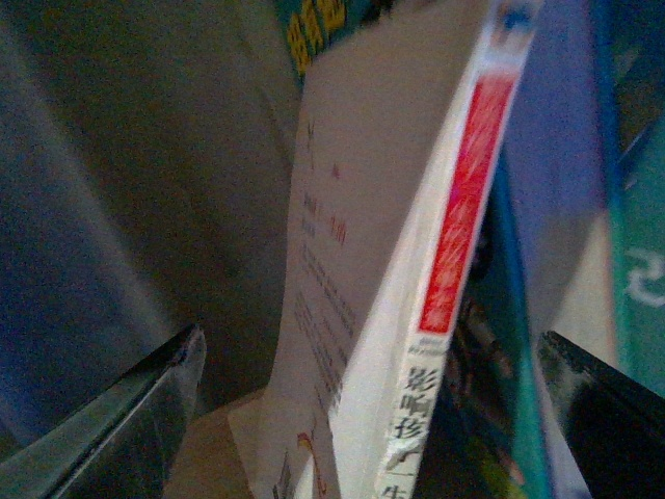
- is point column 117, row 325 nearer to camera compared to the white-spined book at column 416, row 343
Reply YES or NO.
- NO
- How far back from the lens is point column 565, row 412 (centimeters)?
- 9.1 centimetres
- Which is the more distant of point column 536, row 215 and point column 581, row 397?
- point column 536, row 215
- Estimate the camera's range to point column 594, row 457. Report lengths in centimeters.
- 8.3 centimetres
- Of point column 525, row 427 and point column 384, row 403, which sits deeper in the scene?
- point column 525, row 427
